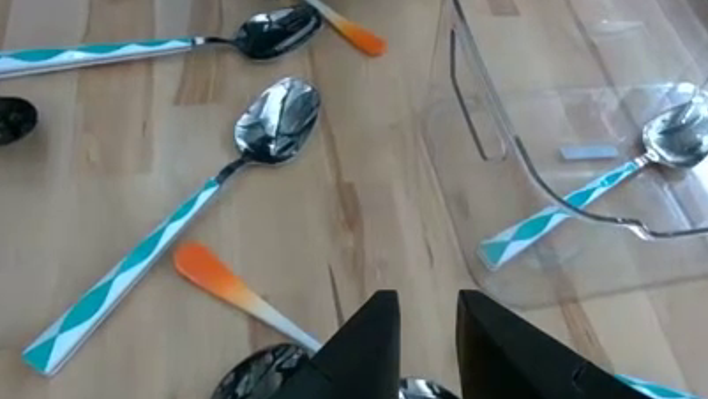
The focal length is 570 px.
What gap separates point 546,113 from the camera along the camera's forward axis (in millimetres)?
383

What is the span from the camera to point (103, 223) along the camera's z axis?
0.985 ft

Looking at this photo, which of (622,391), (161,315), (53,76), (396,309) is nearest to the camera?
(622,391)

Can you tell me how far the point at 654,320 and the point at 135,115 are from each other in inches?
12.44

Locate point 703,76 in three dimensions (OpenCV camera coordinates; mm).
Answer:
(267, -94, 426)

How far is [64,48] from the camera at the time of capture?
0.364 meters

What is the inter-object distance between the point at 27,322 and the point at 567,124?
0.331 metres

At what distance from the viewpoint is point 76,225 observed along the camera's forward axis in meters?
0.299

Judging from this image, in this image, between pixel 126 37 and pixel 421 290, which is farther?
pixel 126 37

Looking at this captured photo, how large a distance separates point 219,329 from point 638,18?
40.1cm

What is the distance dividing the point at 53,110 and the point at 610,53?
37.9 centimetres

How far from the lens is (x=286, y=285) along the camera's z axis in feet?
0.963

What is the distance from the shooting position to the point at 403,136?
357 millimetres

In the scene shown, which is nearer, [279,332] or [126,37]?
[279,332]

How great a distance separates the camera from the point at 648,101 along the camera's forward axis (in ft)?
1.319

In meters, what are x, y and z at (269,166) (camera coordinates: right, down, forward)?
(-0.048, -0.018, 0.332)

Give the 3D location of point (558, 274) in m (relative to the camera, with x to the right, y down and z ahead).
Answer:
(0.115, 0.042, 0.315)

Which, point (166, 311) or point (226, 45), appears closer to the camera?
point (166, 311)

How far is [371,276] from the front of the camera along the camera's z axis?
0.991 ft

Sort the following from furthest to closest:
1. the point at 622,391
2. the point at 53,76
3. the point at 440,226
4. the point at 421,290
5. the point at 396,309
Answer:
the point at 53,76 > the point at 440,226 > the point at 421,290 > the point at 396,309 > the point at 622,391

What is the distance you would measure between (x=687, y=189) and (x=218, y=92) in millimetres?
305

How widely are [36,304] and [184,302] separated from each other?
0.067 metres

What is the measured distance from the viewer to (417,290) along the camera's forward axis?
0.301 meters
